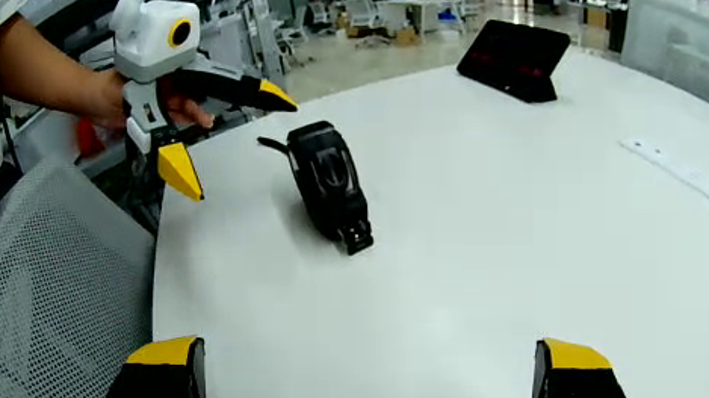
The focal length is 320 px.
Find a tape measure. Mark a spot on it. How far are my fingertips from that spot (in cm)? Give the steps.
Where the fingertips would meet: at (380, 328), depth ~ 12.5 cm
Tape measure: at (327, 180), depth ~ 25.6 cm
Forward = object depth - fingertip depth = 25.6 - 12.5 = 13.1 cm
Right of the fingertips ~ -3.9 cm
Down from the fingertips ~ -6.3 cm
Total distance = sqrt(forward**2 + right**2 + down**2) = sqrt(13.1**2 + (-3.9)**2 + (-6.3)**2) = 15.1 cm
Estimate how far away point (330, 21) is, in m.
5.02
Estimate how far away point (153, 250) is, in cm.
30.7
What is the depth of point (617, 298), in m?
0.17
